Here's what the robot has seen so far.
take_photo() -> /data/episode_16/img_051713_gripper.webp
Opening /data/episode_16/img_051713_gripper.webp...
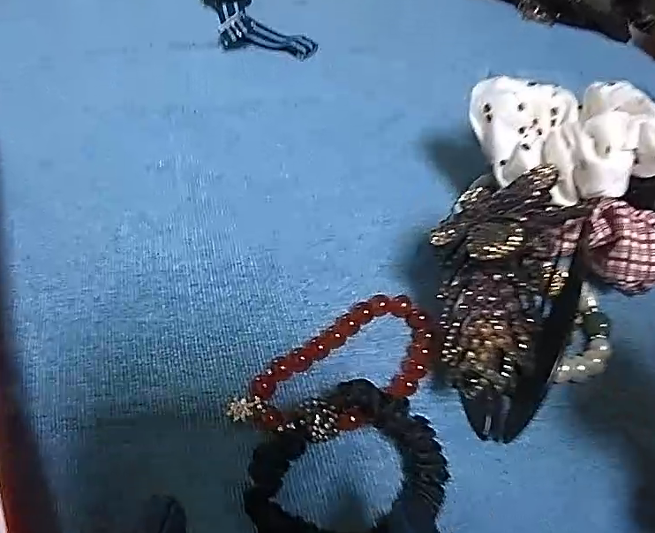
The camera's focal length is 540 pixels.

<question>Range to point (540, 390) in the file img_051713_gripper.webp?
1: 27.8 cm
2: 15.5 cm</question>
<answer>2</answer>
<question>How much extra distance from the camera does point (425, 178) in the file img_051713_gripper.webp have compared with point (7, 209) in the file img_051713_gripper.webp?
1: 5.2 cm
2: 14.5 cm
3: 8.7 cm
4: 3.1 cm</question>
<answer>1</answer>
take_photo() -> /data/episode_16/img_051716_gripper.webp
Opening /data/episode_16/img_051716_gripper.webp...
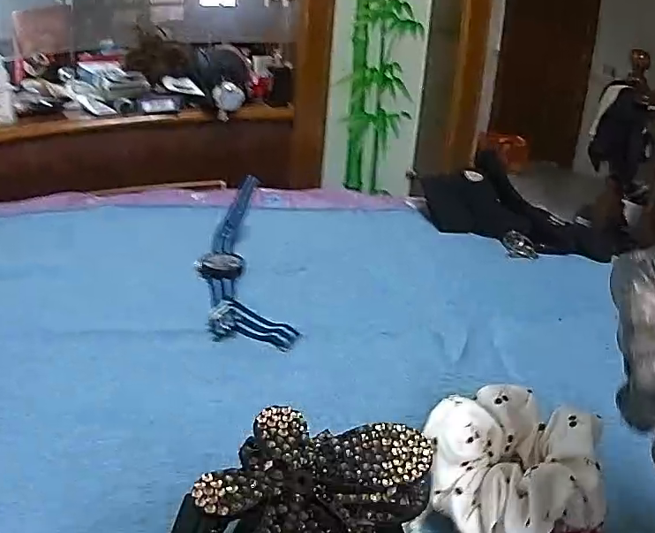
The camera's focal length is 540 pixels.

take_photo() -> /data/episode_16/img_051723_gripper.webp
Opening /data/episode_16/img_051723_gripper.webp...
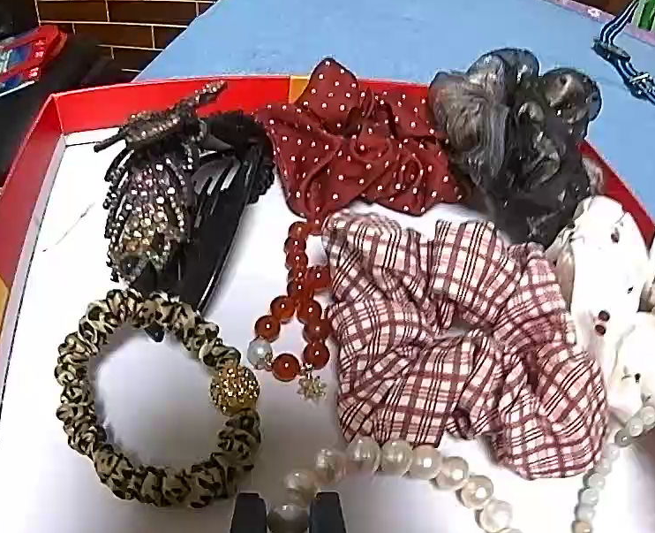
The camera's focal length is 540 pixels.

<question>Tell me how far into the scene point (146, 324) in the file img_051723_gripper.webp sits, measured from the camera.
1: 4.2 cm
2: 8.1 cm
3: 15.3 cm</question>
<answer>3</answer>
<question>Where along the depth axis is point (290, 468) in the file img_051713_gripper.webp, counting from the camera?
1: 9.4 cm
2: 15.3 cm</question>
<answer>2</answer>
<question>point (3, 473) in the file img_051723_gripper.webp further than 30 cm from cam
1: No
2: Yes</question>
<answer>1</answer>
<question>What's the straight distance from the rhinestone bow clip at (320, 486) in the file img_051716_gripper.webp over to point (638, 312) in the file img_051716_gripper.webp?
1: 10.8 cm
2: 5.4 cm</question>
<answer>1</answer>
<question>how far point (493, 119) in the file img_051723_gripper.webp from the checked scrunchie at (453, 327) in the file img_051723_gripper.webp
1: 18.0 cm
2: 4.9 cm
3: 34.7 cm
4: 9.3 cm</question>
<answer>4</answer>
